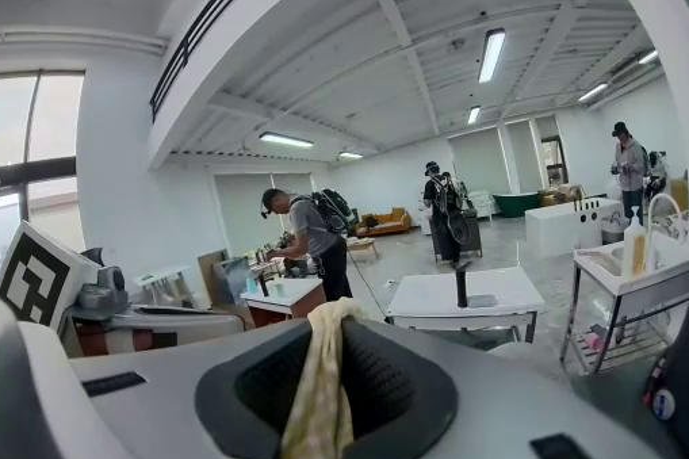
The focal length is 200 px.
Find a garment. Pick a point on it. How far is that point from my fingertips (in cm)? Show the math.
Where the fingertips would meet: at (320, 313), depth ≈ 10.7 cm
Garment: at (306, 218), depth ≈ 161.6 cm
Forward = object depth - fingertip depth = 161.6 - 10.7 = 150.9 cm
Right of the fingertips ≈ -20.3 cm
Down from the fingertips ≈ -4.1 cm
Straight-line distance = sqrt(forward^2 + right^2 + down^2) = sqrt(150.9^2 + (-20.3)^2 + (-4.1)^2) = 152.3 cm
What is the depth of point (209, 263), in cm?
334.1
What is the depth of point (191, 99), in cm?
152.1
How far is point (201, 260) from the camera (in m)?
3.223
